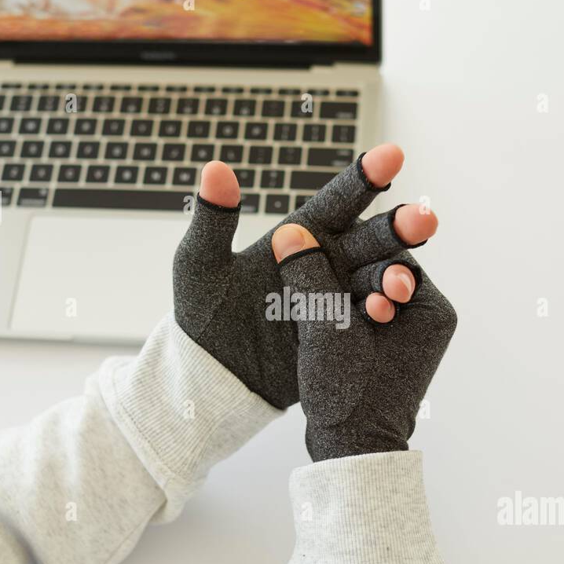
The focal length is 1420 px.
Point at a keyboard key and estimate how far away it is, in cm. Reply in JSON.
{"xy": [119, 199], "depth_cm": 92.2}
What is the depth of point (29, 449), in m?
0.813
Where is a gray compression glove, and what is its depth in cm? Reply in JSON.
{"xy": [255, 274], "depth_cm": 82.0}
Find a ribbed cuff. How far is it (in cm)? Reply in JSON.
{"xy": [179, 412], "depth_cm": 80.7}
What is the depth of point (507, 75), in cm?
98.0
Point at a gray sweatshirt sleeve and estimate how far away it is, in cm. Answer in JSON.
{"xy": [96, 475], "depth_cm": 80.8}
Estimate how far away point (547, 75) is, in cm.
97.7
